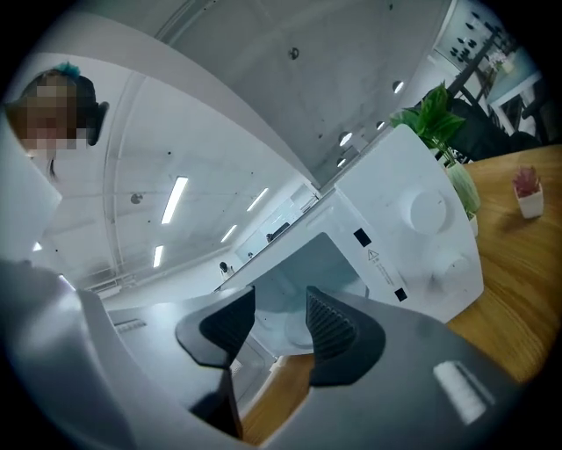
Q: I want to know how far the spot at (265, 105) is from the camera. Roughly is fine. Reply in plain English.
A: The spot at (265, 105) sits about 5 ft away.
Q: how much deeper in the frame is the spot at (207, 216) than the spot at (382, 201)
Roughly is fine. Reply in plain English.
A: The spot at (207, 216) sits 12 ft further back.
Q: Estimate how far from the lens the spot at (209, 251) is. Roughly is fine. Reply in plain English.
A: Around 16 ft.
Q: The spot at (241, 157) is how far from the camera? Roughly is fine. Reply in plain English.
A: I'd estimate 9 ft.
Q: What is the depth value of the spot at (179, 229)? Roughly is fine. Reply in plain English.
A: Maybe 10 ft.
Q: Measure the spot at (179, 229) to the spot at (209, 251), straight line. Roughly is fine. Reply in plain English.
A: Best guess: 6 ft.
